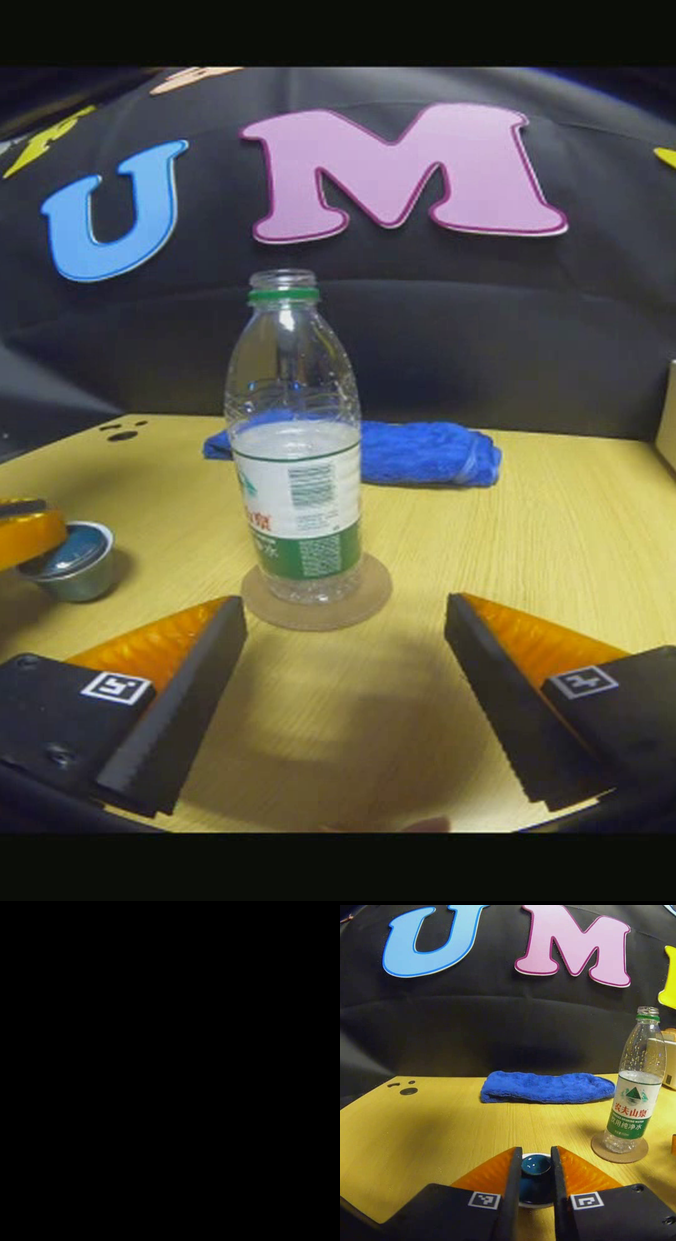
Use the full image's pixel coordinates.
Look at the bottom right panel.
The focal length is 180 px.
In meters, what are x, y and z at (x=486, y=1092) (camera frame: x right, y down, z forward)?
(-0.046, 0.047, 0.372)

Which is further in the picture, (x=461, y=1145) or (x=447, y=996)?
(x=447, y=996)

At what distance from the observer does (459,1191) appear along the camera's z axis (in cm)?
6.8

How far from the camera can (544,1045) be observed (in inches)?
17.39

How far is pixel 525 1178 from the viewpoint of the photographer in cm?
10.3

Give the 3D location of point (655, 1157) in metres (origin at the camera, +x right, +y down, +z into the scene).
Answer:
(0.194, 0.139, 0.155)

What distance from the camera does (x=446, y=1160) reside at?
0.199 m

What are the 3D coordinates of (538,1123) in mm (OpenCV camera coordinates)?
(50, 98, 289)

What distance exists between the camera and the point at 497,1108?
343mm

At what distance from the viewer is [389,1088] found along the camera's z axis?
42.8 centimetres

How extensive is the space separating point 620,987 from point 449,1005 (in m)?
0.449

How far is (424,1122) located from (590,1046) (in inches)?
17.70

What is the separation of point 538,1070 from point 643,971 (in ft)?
1.536

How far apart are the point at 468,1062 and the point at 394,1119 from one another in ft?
0.850

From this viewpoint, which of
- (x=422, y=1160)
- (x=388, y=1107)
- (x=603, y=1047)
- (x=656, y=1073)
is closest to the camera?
(x=656, y=1073)

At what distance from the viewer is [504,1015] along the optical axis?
0.408 m

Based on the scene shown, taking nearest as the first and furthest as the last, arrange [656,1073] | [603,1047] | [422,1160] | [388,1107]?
[656,1073] → [422,1160] → [388,1107] → [603,1047]

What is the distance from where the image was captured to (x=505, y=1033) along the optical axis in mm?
430

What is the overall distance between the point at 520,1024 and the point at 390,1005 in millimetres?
365

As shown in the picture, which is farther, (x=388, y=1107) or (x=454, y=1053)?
(x=454, y=1053)

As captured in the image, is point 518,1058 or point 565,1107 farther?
point 518,1058

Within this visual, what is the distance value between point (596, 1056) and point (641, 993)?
0.263m

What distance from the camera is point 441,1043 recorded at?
0.445m
